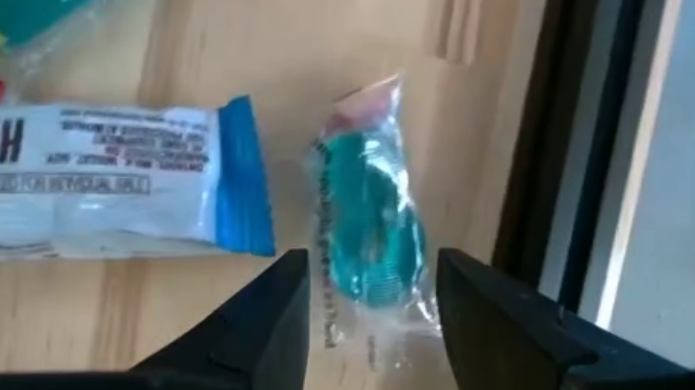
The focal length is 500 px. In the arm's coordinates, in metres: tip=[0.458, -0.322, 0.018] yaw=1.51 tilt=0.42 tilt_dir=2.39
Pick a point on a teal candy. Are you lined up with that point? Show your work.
Teal candy: pixel (368, 221)
Spot straight below the gripper: (373, 262)
Error right in the image ≈ -0.002 m
Error up in the image ≈ 0.009 m
Image right, in the arm's axes = (cos(yaw), sin(yaw)) = (cos(1.51), sin(1.51)) = (0.061, 0.998)
Image up, in the arm's axes = (-sin(yaw), cos(yaw)) = (-0.998, 0.061)
Move = error right × image right + error up × image up = -0.002 × (0.061, 0.998) + 0.009 × (-0.998, 0.061) = (-0.009, -0.001) m
Goal = tip + move = (0.458, -0.322) + (-0.009, -0.001) = (0.449, -0.323) m
Distance to move = √((-0.009)² + (-0.001)²) = 0.009 m
Lined up (within 0.02 m)? 0.009 < 0.02, so yes
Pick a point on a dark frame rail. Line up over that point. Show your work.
Dark frame rail: pixel (599, 139)
Spot straight below the gripper: (373, 262)
Error right in the image ≈ 0.055 m
Error up in the image ≈ 0.028 m
Image right, in the arm's axes = (cos(yaw), sin(yaw)) = (cos(1.51), sin(1.51)) = (0.061, 0.998)
Image up, in the arm's axes = (-sin(yaw), cos(yaw)) = (-0.998, 0.061)
Move = error right × image right + error up × image up = 0.055 × (0.061, 0.998) + 0.028 × (-0.998, 0.061) = (-0.025, 0.057) m
Goal = tip + move = (0.458, -0.322) + (-0.025, 0.057) = (0.433, -0.265) m
Distance to move = √((-0.025)² + 0.057²) = 0.062 m
Already lined up (within 0.02 m)? 0.062 ≥ 0.02, so no
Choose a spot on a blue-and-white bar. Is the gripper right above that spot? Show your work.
Blue-and-white bar: pixel (37, 177)
Spot straight below the gripper: (373, 262)
Error right in the image ≈ -0.067 m
Error up in the image ≈ 0.020 m
Image right, in the arm's axes = (cos(yaw), sin(yaw)) = (cos(1.51), sin(1.51)) = (0.061, 0.998)
Image up, in the arm's axes = (-sin(yaw), cos(yaw)) = (-0.998, 0.061)
Move = error right × image right + error up × image up = -0.067 × (0.061, 0.998) + 0.020 × (-0.998, 0.061) = (-0.024, -0.066) m
Goal = tip + move = (0.458, -0.322) + (-0.024, -0.066) = (0.434, -0.388) m
Distance to move = √((-0.024)² + (-0.066)²) = 0.070 m
Lined up (within 0.02 m)? 0.070 ≥ 0.02, so no
